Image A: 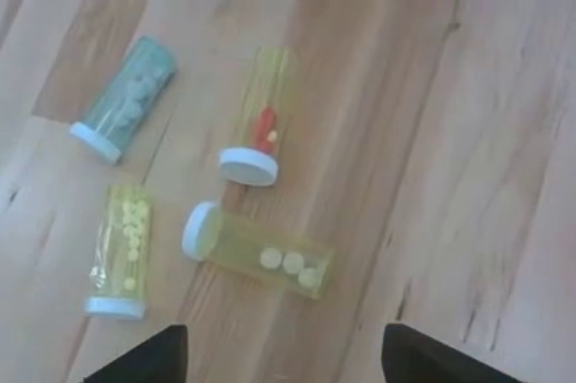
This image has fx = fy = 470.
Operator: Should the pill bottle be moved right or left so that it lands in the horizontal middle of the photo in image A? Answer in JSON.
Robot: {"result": "right"}
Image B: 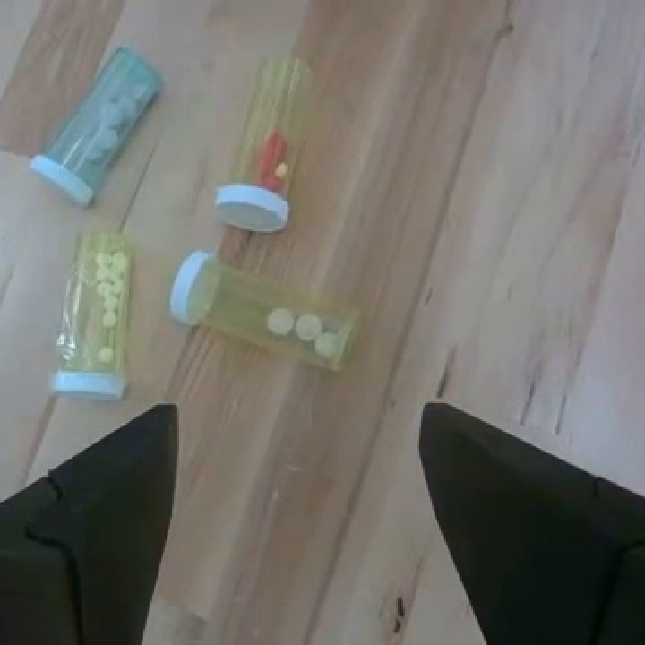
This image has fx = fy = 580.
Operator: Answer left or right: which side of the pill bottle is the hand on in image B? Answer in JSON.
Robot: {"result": "right"}
